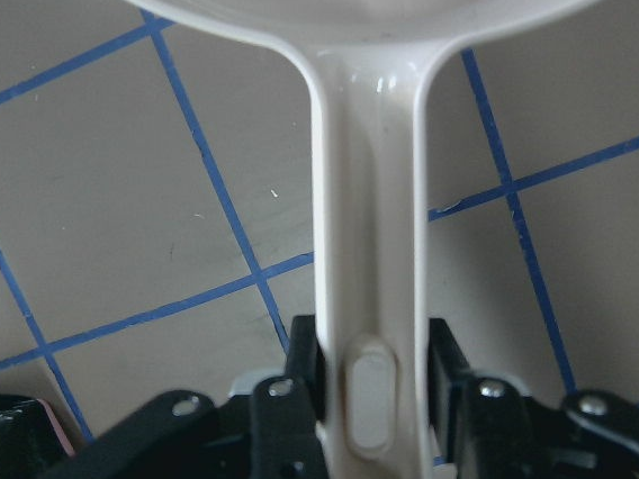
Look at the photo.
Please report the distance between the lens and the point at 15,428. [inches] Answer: About 18.5 inches.
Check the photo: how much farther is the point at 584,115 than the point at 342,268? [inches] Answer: About 11.1 inches.
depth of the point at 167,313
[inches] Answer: About 19.4 inches.
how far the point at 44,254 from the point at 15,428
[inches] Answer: About 6.2 inches.
